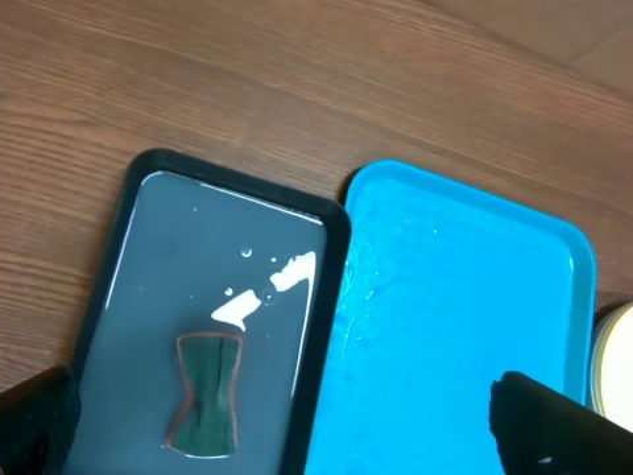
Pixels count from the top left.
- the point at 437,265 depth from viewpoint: 43.6 cm
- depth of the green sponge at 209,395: 32.4 cm
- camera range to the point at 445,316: 43.1 cm
